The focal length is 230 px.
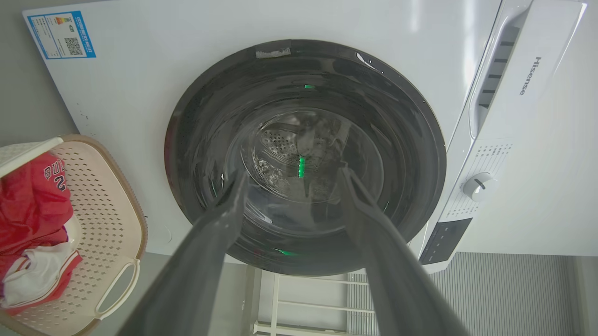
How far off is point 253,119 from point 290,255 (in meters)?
0.328

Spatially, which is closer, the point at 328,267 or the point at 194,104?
the point at 194,104

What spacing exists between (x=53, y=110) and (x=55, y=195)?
0.553 feet

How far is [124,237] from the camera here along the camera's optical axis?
1.615 ft

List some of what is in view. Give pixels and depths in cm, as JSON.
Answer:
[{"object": "basket", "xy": [103, 205], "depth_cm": 46.8}]

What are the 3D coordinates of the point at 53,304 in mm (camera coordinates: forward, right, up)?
(376, -436, -259)

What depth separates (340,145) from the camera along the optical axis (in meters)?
0.443

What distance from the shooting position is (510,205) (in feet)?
2.163

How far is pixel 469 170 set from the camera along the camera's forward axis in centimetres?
43.8

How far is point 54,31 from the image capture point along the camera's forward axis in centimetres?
35.8

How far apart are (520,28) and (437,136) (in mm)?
177

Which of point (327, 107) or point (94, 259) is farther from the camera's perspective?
point (94, 259)

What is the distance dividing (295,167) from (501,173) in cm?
41.6

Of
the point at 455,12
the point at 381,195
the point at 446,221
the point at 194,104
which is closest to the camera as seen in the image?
the point at 455,12

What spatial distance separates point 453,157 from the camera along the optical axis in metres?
0.419

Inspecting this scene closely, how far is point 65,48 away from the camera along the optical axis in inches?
14.61

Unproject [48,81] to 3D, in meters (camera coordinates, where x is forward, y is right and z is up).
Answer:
(0.413, -0.477, 0.152)

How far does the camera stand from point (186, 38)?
340 mm
